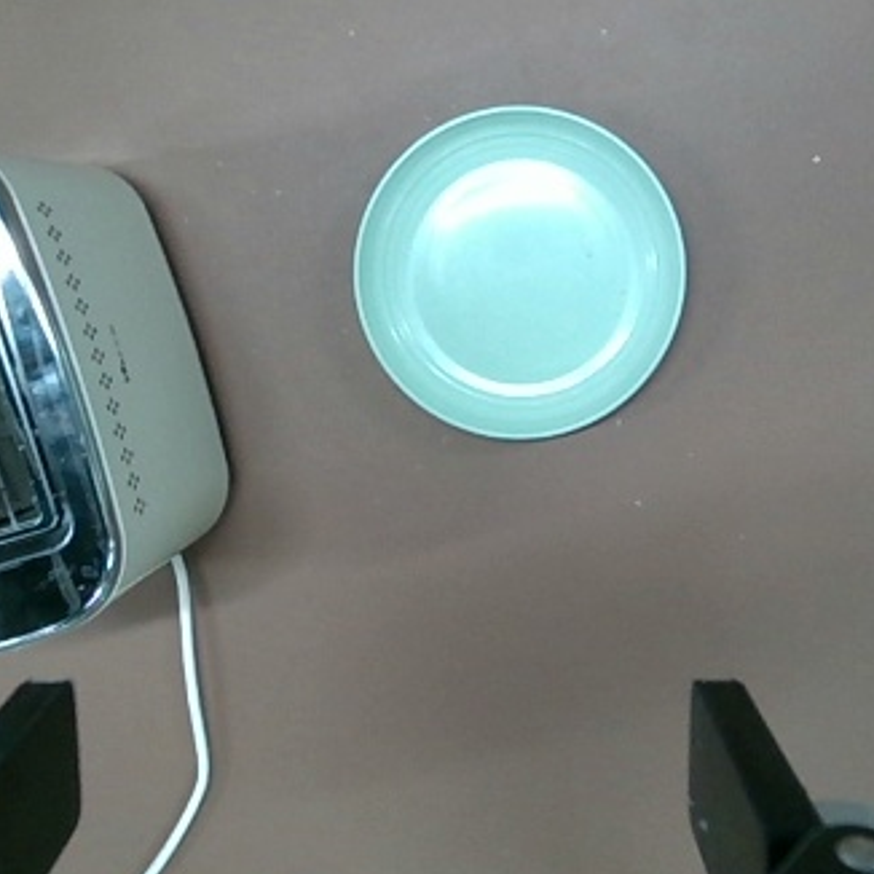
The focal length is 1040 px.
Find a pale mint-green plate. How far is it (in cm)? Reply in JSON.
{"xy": [518, 245], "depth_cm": 63.5}
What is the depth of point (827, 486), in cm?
63.0
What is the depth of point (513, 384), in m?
0.640
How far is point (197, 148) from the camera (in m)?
0.664
